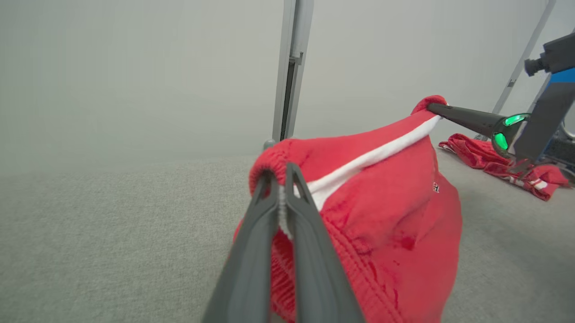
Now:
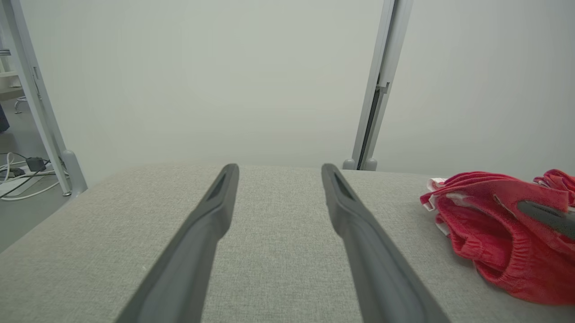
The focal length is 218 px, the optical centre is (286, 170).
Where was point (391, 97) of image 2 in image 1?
[306, 68]
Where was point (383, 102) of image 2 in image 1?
[299, 74]
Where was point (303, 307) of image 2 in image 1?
out of view
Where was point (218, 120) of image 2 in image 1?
[90, 105]
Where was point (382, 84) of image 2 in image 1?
[296, 54]
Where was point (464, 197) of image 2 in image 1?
moved
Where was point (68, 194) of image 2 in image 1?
out of view
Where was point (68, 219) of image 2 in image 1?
out of view
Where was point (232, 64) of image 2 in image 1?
[94, 26]
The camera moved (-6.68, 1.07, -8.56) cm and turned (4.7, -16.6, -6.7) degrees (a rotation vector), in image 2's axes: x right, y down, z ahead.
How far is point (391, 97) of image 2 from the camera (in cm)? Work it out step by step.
Same point in image 1: (306, 68)
Lens distortion: small
Corrected for the turn = (306, 68) rotated by (-4.7, 16.6, 6.7) degrees = (383, 89)
Shift in x = 383 − 391 = -8 px, too small to triangulate
Depth by eye ≈ 70.7 cm
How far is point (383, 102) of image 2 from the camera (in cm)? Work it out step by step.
Same point in image 1: (299, 74)
Lens distortion: small
Corrected for the turn = (299, 74) rotated by (-4.7, 16.6, 6.7) degrees = (375, 95)
Shift in x = 375 − 383 = -8 px, too small to triangulate
Depth by eye ≈ 71.9 cm
